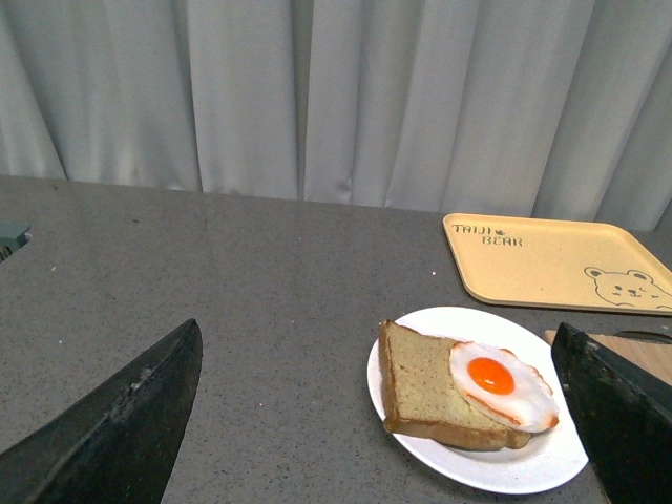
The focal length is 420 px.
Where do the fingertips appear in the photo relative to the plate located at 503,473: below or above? above
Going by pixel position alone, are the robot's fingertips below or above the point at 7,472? above
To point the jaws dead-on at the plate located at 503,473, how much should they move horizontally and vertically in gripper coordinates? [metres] right by 0.121, down by 0.242
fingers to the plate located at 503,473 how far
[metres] 0.295
